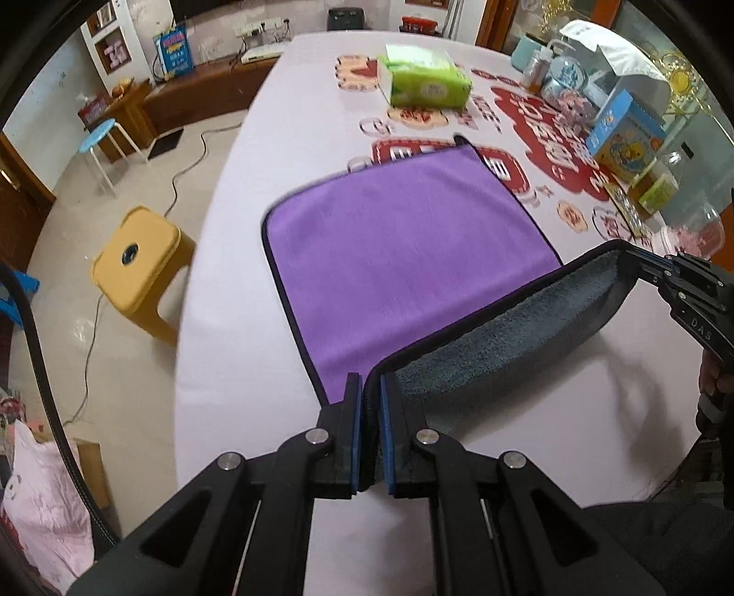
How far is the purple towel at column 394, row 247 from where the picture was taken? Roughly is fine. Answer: approx. 26 centimeters
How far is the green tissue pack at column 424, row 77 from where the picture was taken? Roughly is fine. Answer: approx. 30 centimeters
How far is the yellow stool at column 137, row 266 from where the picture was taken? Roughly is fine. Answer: approx. 58 centimeters
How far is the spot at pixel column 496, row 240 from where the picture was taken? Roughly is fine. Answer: approx. 27 centimeters
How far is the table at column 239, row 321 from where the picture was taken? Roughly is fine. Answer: approx. 23 centimeters
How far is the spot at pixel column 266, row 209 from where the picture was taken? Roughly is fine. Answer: approx. 27 centimeters
